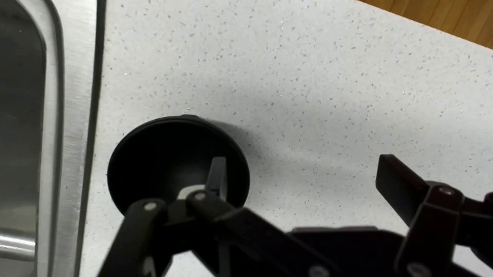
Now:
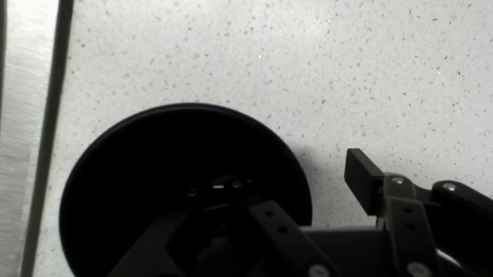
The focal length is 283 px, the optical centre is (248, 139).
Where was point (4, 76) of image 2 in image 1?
[63, 85]
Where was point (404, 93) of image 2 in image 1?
[330, 97]
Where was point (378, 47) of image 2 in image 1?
[310, 66]
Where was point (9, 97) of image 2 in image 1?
[67, 98]
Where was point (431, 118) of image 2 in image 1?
[351, 115]
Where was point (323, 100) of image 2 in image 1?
[272, 102]
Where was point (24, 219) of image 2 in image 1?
[79, 172]
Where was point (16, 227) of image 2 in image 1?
[75, 177]
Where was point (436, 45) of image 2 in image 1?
[355, 64]
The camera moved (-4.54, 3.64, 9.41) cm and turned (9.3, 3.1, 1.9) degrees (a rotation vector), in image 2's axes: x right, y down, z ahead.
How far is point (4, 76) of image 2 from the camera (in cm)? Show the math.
In image 1: (63, 85)
Lens distortion: small
With the camera's turn undone = (63, 85) rotated by (-9.3, -3.1, -1.9) degrees = (43, 137)
Parallax in y = 137 - 76 = 61 px
Pixels from centre = 137 - 139 = -2 px
Depth = (focal length · move down - pixels from centre · move ahead) / parallax = (283 · 3.64 - (-2) · 9.41) / 61 = (1030.12 - (-18.82)) / 61 = 1048.94 / 61 = 17.2 cm
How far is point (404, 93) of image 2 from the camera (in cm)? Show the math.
In image 1: (330, 97)
Lens distortion: small
With the camera's turn undone = (330, 97) rotated by (-9.3, -3.1, -1.9) degrees = (312, 141)
Parallax in x = 312 - 404 = -92 px
Pixels from centre = 312 - 248 = 64 px
Depth = (focal length · move right - pixels from centre · move ahead) / parallax = (283 · (-4.54) - 64 · 9.41) / (-92) = (-1284.82 - 602.24) / (-92) = -1887.06 / (-92) = 20.5 cm
